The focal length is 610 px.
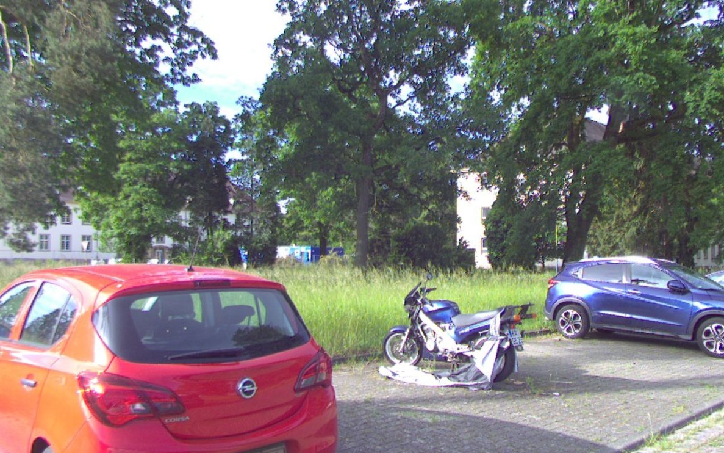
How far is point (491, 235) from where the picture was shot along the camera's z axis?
53565 millimetres

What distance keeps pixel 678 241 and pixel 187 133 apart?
39818mm

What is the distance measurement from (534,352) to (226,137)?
162ft

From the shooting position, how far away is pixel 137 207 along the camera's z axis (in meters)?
50.7

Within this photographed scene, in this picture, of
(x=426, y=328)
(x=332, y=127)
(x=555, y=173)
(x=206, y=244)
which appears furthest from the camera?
(x=206, y=244)

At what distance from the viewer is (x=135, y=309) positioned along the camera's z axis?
332 centimetres

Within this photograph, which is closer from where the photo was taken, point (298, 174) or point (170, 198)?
point (298, 174)

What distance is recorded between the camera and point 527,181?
33241mm

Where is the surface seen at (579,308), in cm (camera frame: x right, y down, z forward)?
(426, 156, 1185)

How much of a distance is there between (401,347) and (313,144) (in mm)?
22154

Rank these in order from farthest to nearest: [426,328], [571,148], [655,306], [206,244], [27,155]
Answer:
[206,244] → [571,148] → [27,155] → [655,306] → [426,328]

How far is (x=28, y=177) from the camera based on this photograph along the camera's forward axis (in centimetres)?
1966

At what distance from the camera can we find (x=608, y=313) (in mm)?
11352

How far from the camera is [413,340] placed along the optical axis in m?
8.37

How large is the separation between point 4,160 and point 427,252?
23506mm

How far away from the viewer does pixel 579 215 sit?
1315 inches

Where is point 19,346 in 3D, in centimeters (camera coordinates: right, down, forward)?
(-208, 70, 364)

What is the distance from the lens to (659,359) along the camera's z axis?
945cm

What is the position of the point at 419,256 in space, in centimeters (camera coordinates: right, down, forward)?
(346, 171, 3606)

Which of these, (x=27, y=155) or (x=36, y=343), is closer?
(x=36, y=343)

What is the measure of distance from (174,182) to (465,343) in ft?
166

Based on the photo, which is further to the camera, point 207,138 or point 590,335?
point 207,138

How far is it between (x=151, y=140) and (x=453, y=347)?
45530 millimetres
